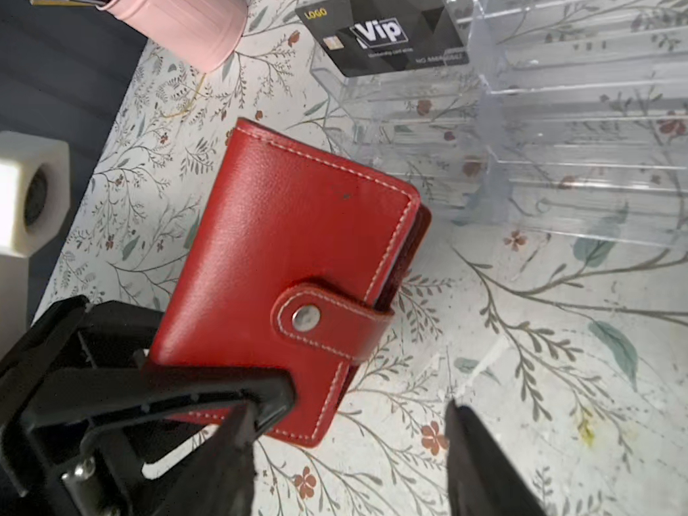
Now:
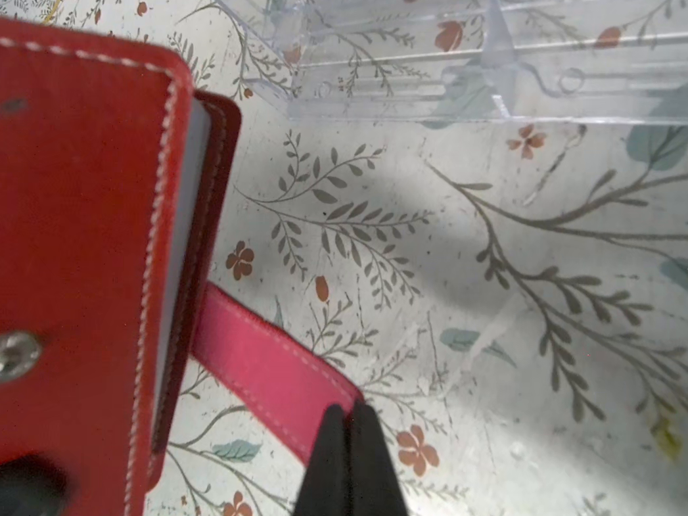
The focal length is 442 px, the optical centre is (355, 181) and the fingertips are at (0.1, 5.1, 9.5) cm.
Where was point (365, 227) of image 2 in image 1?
[409, 286]
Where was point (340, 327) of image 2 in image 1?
[388, 352]
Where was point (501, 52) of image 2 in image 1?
[501, 183]
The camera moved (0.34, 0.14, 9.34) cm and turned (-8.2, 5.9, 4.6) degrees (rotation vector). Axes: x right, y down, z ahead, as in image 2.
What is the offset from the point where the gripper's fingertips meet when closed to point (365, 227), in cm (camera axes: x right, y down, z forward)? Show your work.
Same point in image 1: (409, 286)
Lens distortion: small
Corrected for the turn = (409, 286) rotated by (8.2, -5.9, -4.6) degrees = (368, 218)
Shift in y = 218 − 227 = -9 px, too small to triangulate
Estimated depth ≈ 17.1 cm
Right of the camera = (x − centre x) × depth / focal length = (365 − 355) × 17.1 / 442 = 0.4 cm
Down from the camera = (y − centre y) × depth / focal length = (227 − 181) × 17.1 / 442 = 1.8 cm
From the fingertips = (right, down, depth) − fingertips = (0.4, 1.8, 17.1) − (0.1, 5.1, 9.5) = (0.3, -3.3, 7.6) cm
Between the fingers? no
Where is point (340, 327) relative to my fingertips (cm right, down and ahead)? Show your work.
Same point in image 1: (388, 352)
Lens distortion: small, but non-square pixels can throw off triangulation
Estimated depth ≈ 17.0 cm
Right of the camera ≈ -0.6 cm
Down from the camera ≈ 5.2 cm
From the fingertips = (right, down, depth) − fingertips = (-0.6, 5.2, 17.0) − (0.1, 5.1, 9.5) = (-0.7, 0.1, 7.5) cm
Between the fingers? no
